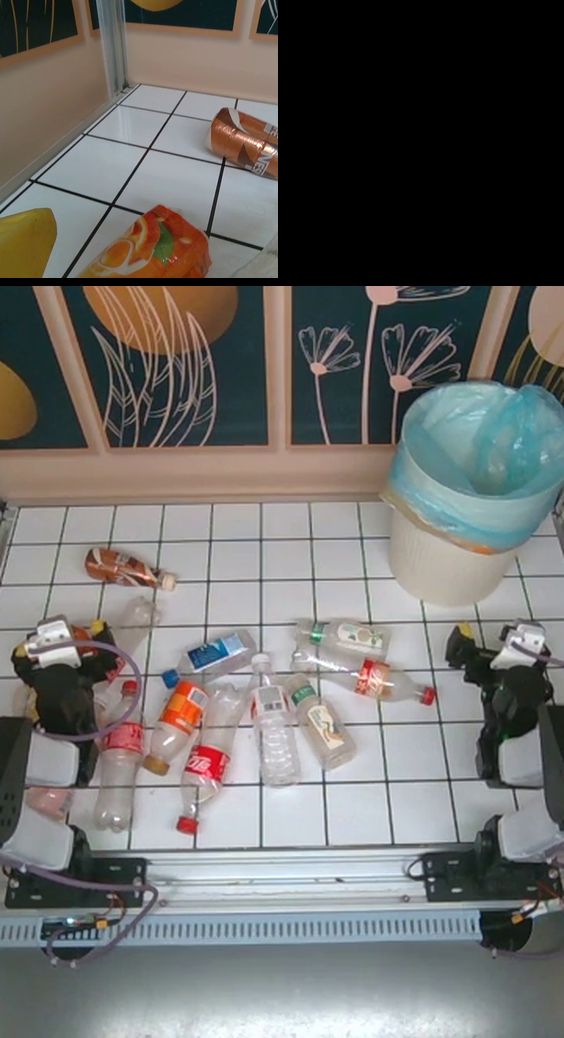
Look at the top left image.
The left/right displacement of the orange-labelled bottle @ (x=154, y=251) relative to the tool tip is 1.1 centimeters to the left.
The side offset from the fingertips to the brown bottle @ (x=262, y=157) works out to 9.7 centimeters to the right.
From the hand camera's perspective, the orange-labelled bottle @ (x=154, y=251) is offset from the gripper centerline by 5.4 centimeters down.
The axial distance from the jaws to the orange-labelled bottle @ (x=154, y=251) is 2.8 centimeters.
